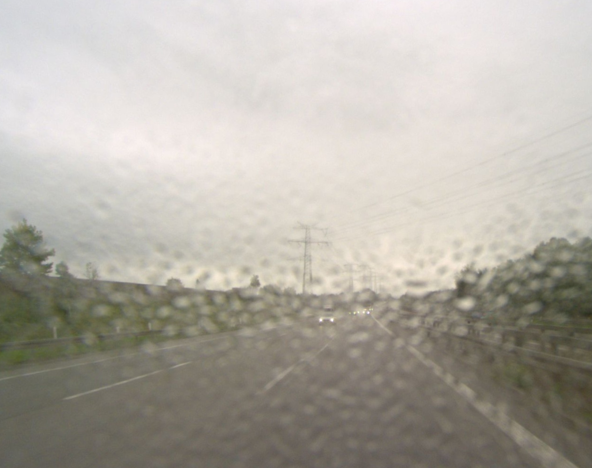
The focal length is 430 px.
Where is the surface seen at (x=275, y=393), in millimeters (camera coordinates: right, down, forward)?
(-389, 3310, 8546)

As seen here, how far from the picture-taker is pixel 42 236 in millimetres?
54060

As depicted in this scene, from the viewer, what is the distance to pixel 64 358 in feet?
62.0

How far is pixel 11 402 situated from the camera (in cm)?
939

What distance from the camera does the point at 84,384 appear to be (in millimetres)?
11137

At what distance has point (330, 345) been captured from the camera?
1952cm

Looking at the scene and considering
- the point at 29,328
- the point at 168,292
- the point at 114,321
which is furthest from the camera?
the point at 168,292

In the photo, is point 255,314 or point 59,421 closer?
point 59,421

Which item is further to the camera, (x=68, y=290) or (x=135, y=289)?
(x=135, y=289)

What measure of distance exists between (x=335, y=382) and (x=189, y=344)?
16.1m

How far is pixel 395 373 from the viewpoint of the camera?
1036 cm

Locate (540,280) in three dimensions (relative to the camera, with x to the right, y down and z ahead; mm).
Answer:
(45605, 8299, 73219)

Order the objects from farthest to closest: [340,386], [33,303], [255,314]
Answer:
1. [255,314]
2. [33,303]
3. [340,386]

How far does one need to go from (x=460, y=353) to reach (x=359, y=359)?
12.1 ft

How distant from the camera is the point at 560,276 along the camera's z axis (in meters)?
70.0

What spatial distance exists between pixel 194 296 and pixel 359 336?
1857 inches

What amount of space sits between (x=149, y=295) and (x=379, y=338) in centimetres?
4121

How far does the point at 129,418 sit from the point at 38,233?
52848 mm

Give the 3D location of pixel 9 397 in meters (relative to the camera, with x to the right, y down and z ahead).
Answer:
(-6.17, 3.66, 9.92)

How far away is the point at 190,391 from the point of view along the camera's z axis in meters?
9.42

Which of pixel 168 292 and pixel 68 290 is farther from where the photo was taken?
pixel 168 292

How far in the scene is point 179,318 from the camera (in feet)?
180

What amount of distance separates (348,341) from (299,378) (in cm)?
1211
